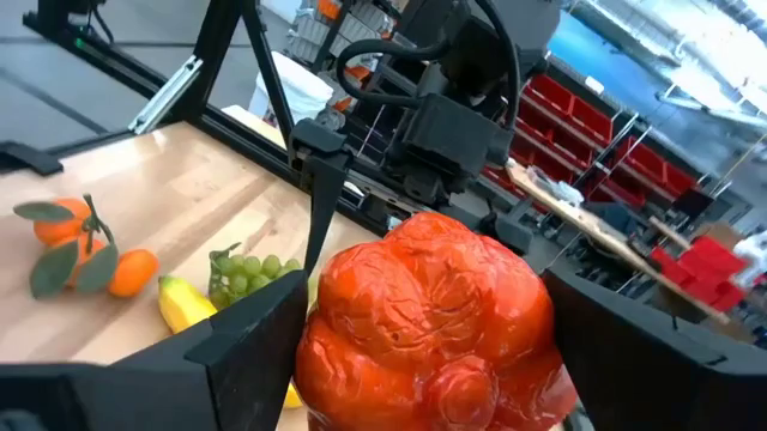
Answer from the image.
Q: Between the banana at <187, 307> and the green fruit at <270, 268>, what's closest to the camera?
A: The banana
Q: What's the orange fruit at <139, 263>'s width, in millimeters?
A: 27 millimeters
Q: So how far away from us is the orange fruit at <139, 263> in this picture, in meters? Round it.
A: 0.33 meters
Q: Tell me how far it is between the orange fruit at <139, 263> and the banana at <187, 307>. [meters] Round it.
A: 0.06 meters
